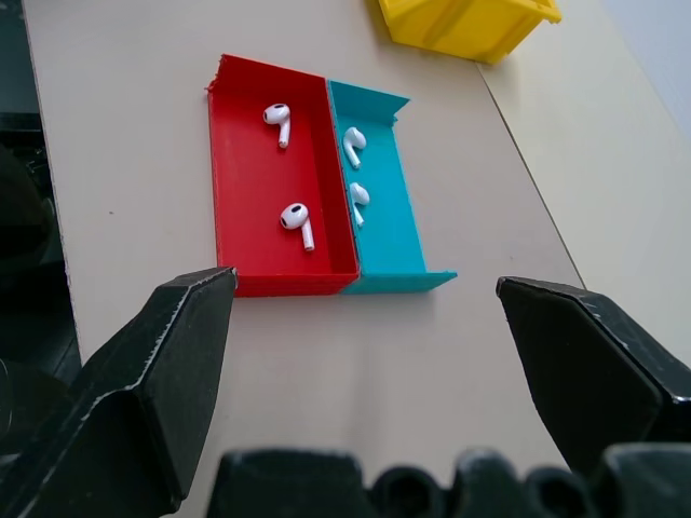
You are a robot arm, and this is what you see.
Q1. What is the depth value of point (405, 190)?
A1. From the viewpoint of this photo, point (405, 190) is 32.7 cm away.

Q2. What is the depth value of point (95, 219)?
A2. From the viewpoint of this photo, point (95, 219) is 22.4 cm away.

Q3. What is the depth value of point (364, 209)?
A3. From the viewpoint of this photo, point (364, 209) is 30.4 cm away.

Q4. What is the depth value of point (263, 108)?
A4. From the viewpoint of this photo, point (263, 108) is 29.7 cm away.

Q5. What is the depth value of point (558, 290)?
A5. From the viewpoint of this photo, point (558, 290) is 8.0 cm away.

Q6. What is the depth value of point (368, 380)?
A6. From the viewpoint of this photo, point (368, 380) is 25.5 cm away.

